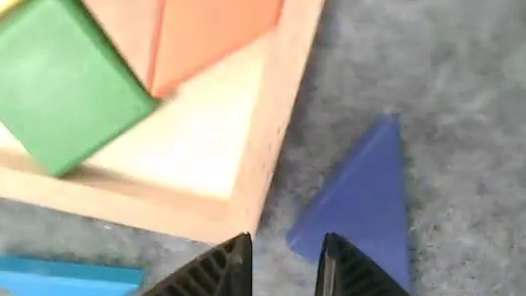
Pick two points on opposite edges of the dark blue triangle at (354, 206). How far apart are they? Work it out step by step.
Actual size: about 2.9 cm
Opposite edges: (302, 210), (405, 203)
Apparent size = sqrt((405 - 302)^2 + (210 - 203)^2) = 103 px
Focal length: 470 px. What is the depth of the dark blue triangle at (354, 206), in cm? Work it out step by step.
Depth = focal length * actual size / apparent size = 470 * 2.9 / 103 = 13.2 cm
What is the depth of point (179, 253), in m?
0.147
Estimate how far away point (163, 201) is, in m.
0.129
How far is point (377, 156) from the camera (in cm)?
12.7
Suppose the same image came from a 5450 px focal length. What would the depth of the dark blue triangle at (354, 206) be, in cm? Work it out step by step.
Depth = focal length * actual size / apparent size = 5450 * 2.9 / 103 = 153.4 cm
